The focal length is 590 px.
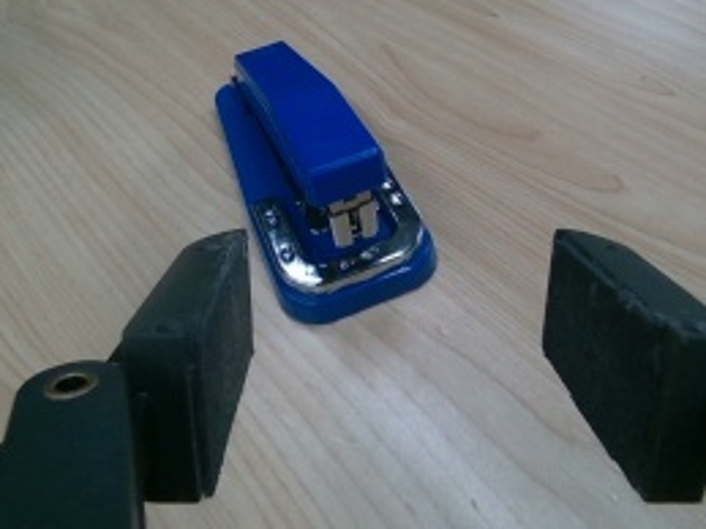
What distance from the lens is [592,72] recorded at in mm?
270

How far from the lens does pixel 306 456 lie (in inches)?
6.95

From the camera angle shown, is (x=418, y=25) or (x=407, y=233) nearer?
(x=407, y=233)

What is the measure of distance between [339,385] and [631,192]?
13.4 cm

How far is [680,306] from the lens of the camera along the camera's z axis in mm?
74

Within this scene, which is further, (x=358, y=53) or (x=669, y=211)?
(x=358, y=53)

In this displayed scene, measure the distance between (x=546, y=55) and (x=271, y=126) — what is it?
0.518ft

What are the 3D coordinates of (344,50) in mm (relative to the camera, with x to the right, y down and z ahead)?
(-4, -109, 298)

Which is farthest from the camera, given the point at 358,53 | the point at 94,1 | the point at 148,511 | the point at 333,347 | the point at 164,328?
the point at 94,1

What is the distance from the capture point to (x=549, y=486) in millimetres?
165

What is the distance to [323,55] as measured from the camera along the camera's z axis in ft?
0.98

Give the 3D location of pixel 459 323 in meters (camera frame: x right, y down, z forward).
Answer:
(0.035, 0.019, 0.198)

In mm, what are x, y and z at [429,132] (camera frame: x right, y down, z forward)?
(33, -58, 256)

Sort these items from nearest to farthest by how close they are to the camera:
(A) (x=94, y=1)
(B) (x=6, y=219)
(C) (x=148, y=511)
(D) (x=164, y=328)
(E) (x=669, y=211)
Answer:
1. (D) (x=164, y=328)
2. (C) (x=148, y=511)
3. (E) (x=669, y=211)
4. (B) (x=6, y=219)
5. (A) (x=94, y=1)

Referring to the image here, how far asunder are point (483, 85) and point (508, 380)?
5.79 inches

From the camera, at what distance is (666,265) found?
203mm

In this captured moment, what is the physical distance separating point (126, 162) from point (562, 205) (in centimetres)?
18.6

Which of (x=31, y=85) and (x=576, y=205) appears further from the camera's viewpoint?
(x=31, y=85)

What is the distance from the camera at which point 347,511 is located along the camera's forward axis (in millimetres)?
166

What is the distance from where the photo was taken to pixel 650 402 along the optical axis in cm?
7.4

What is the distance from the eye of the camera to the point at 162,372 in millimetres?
70

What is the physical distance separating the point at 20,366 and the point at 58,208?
7.5cm

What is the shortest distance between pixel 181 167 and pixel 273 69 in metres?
0.07
